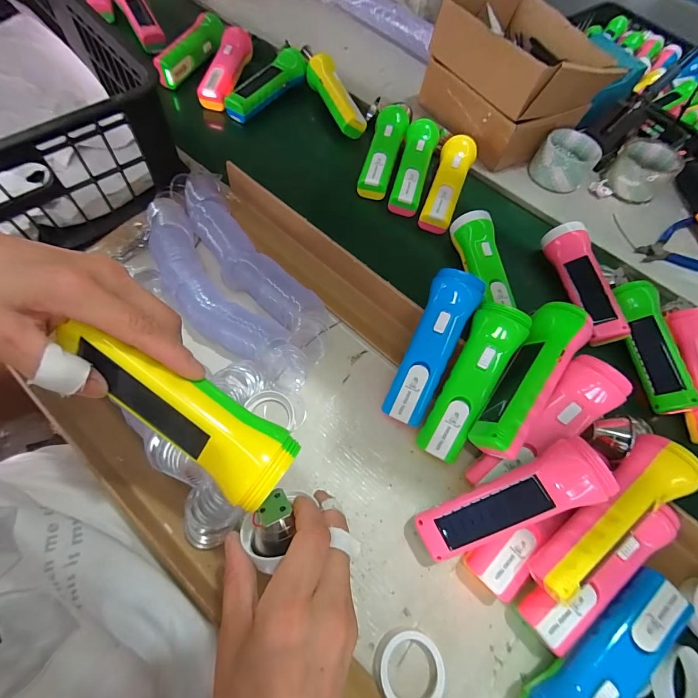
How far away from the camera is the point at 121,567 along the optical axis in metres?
0.28

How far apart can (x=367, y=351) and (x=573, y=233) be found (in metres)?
0.32

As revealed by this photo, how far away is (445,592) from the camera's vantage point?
318 mm

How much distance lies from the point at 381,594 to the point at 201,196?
18.82 inches

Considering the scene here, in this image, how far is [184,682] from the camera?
0.886 ft

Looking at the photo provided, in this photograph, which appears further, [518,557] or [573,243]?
[573,243]

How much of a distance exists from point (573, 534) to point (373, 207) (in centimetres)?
47.0

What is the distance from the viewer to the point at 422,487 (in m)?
0.36

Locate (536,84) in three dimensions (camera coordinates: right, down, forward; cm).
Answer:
(24.5, -34.6, 49.2)

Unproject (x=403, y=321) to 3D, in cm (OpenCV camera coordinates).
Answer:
(6.1, -3.0, 41.3)

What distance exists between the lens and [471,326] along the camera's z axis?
1.183 ft

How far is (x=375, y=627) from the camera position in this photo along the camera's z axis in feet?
0.99

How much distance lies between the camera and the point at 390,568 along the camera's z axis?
1.060ft

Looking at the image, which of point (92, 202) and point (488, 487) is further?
point (92, 202)

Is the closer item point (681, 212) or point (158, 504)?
point (158, 504)

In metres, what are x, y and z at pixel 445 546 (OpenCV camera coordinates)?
(0.082, 0.172, 0.307)

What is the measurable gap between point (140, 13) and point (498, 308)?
0.86 metres

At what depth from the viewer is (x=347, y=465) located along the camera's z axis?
358 millimetres

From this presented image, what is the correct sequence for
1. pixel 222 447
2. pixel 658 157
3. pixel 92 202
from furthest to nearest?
pixel 658 157, pixel 92 202, pixel 222 447

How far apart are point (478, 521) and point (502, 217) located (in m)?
0.46

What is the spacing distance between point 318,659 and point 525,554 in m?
0.22

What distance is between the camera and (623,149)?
59.4 centimetres

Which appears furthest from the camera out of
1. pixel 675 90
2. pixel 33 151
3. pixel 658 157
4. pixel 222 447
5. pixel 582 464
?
pixel 675 90
